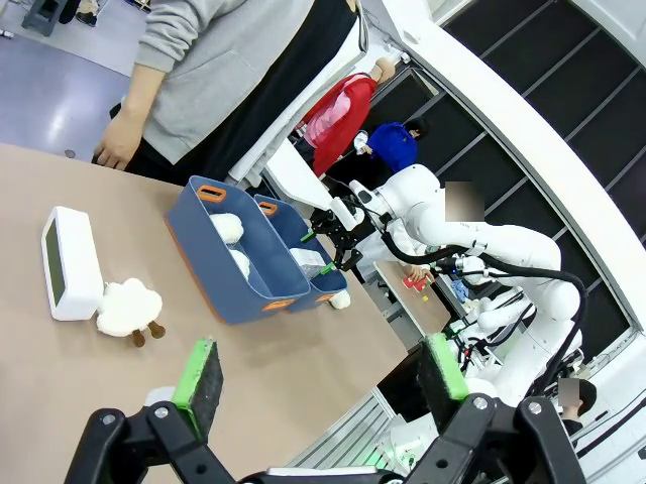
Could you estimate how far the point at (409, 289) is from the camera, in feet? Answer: 7.6
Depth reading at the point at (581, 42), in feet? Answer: 10.3
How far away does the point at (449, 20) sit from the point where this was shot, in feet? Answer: 12.9
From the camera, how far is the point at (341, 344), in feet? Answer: 2.8
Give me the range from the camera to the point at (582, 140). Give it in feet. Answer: 10.7
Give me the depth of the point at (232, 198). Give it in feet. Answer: 2.5
